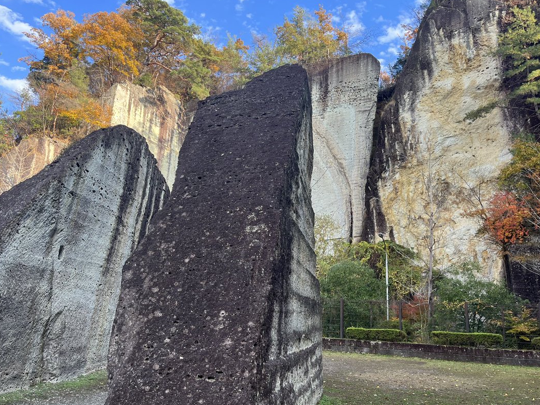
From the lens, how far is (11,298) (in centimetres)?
403

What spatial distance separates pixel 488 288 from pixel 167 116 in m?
20.7

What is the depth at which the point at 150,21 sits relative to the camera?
25622 millimetres

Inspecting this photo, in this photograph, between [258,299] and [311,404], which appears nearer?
[258,299]

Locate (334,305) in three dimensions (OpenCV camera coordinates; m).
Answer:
(2.01, 3.24, 12.76)

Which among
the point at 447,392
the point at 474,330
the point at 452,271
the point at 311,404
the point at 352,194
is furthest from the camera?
the point at 352,194

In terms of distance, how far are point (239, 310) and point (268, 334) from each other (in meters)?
0.22

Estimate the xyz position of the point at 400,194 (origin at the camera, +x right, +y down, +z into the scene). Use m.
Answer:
(6.45, -0.40, 20.12)

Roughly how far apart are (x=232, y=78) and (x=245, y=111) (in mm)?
28929

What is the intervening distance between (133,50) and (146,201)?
22333mm

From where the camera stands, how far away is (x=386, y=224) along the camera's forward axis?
2012 centimetres

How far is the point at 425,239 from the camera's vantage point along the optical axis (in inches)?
732

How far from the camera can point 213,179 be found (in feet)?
10.2

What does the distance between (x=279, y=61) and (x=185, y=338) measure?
28.1 metres

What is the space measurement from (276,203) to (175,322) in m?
1.03

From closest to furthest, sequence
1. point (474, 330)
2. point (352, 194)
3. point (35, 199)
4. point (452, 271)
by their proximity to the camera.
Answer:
1. point (35, 199)
2. point (474, 330)
3. point (452, 271)
4. point (352, 194)

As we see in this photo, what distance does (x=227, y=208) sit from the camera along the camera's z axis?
2.84m

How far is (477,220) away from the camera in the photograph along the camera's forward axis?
58.2 feet

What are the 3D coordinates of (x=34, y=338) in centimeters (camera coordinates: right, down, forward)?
(-252, 145, 426)

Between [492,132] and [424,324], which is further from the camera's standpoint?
[492,132]

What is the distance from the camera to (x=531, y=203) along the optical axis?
15500 millimetres

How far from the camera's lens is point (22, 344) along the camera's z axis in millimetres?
4144

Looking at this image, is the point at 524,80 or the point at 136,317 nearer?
the point at 136,317
